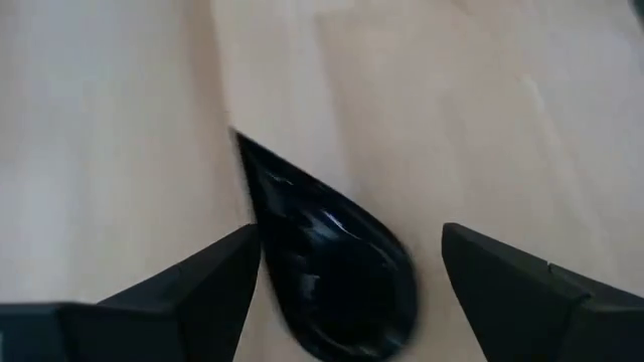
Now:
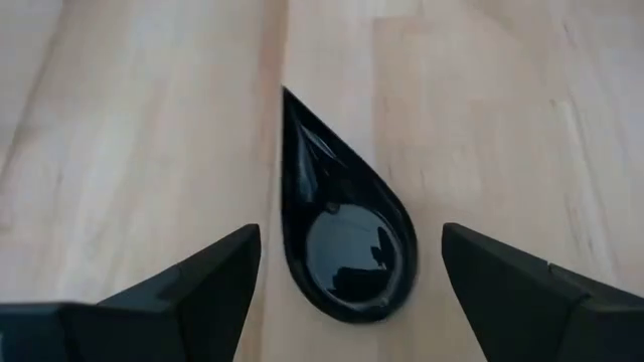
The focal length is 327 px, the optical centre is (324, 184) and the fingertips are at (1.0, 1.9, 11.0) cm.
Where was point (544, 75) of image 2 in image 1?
[505, 55]
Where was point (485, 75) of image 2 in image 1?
[446, 64]
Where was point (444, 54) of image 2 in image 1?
[399, 46]
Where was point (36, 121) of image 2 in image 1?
out of view
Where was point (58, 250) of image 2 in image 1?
out of view
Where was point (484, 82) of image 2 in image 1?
[446, 72]
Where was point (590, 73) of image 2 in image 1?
[549, 46]
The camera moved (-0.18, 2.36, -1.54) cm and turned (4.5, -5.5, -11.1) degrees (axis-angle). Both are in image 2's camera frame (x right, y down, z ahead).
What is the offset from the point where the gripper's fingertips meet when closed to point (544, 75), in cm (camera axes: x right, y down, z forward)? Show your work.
In image 1: (505, 55)
Lens distortion: small
Corrected for the turn = (505, 55) rotated by (-4.5, 5.5, 11.1) degrees = (564, 118)
Disparity in y = 118 - 75 = 43 px
Pixels from centre = 118 - 184 = -66 px
Depth = (focal length * move down - pixels from centre * move ahead) / disparity = (327 * 2.36 - (-66) * (-1.54)) / 43 = (771.72 - 101.64) / 43 = 670.08 / 43 = 15.6 cm
Right of the camera ~ 10.7 cm
Down from the camera ~ -5.3 cm
Offset = (right, down, depth) - fingertips = (10.7, -5.3, 15.6) - (1.0, 1.9, 11.0) = (9.7, -7.2, 4.6) cm
Between the fingers? no
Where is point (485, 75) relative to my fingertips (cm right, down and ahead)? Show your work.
In image 1: (446, 64)
Lens distortion: small
Corrected for the turn = (446, 64) rotated by (-4.5, 5.5, 11.1) degrees = (499, 117)
Disparity in y = 117 - 75 = 42 px
Pixels from centre = 117 - 184 = -67 px
Depth = (focal length * move down - pixels from centre * move ahead) / disparity = (327 * 2.36 - (-67) * (-1.54)) / 42 = (771.72 - 103.18) / 42 = 668.54 / 42 = 15.9 cm
Right of the camera = (x - centre x) * depth / focal length = (485 - 324) * 15.9 / 327 = 7.8 cm
Down from the camera = (y - centre y) * depth / focal length = (75 - 184) * 15.9 / 327 = -5.3 cm
Offset = (right, down, depth) - fingertips = (7.8, -5.3, 15.9) - (1.0, 1.9, 11.0) = (6.8, -7.2, 4.9) cm
Between the fingers? no
